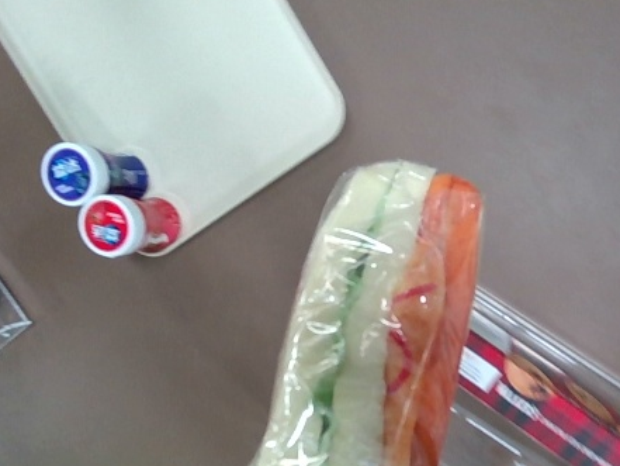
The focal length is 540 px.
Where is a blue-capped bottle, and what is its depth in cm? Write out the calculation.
Location: (78, 172)
Opposite edges: (41, 174), (148, 174)
Size in pixels = 148 − 41 = 107 px
Actual size ≈ 9.4 cm
Depth = focal length × actual size / size in pixels = 540 × 9.4 / 107 = 47.4 cm
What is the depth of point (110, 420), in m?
0.609
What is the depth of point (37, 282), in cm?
59.4
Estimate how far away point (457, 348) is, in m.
0.132
